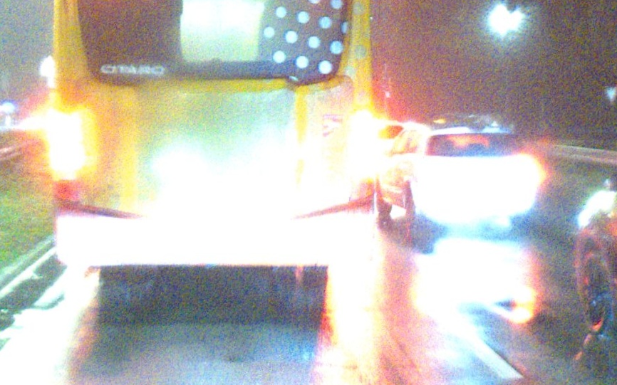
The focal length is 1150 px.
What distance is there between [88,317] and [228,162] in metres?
1.59

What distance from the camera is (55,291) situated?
10.2m

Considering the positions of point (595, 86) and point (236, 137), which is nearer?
point (236, 137)

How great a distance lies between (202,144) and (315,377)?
1910mm

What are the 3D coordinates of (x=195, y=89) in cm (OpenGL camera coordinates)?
(-85, 75, -866)

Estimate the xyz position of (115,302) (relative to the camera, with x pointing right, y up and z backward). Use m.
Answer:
(-1.60, -0.87, -9.60)

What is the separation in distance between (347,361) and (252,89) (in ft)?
6.89

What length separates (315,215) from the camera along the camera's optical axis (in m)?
8.85

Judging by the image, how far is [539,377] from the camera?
712 cm

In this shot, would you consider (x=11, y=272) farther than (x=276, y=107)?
Yes

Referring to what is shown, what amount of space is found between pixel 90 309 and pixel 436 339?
2808 millimetres

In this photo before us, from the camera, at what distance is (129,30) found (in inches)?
341

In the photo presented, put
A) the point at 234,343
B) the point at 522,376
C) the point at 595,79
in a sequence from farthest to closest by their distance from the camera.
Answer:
the point at 595,79, the point at 234,343, the point at 522,376

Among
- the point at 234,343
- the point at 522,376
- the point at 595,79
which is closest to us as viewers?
the point at 522,376

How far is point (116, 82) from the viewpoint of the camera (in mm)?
8922

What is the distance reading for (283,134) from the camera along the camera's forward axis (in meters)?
8.74

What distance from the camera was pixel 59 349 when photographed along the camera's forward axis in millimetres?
7802

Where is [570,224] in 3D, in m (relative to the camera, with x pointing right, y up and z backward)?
(3.83, -0.44, -17.06)

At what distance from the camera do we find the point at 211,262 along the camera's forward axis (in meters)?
8.78

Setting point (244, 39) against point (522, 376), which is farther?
point (244, 39)

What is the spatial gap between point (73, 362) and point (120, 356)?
90cm

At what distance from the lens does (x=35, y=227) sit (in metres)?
15.2

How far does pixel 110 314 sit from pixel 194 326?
83cm
